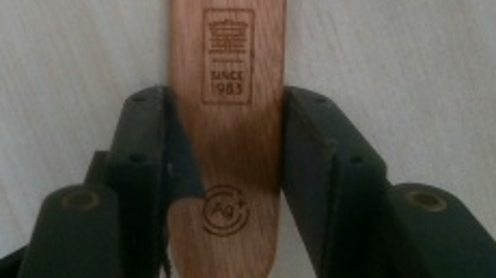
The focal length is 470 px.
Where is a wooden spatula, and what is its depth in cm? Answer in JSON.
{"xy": [227, 22], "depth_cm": 8.6}
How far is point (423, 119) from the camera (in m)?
0.113
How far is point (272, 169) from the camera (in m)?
0.088
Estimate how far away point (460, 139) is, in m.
0.114
